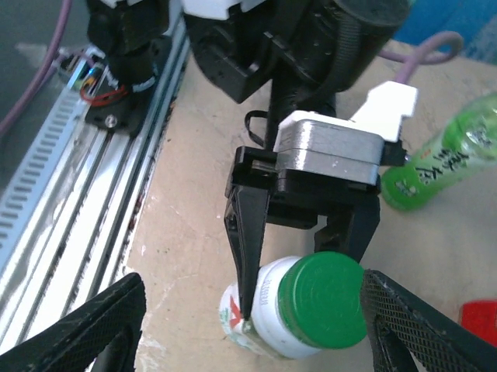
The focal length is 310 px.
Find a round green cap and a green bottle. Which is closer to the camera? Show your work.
Round green cap: at (320, 288), depth: about 12.7 cm
Green bottle: at (463, 149), depth: about 30.5 cm
Compare the depths: 12.7 < 30.5
Closer: round green cap
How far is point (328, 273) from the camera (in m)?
0.130
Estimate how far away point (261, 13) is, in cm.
22.7
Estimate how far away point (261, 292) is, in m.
0.159
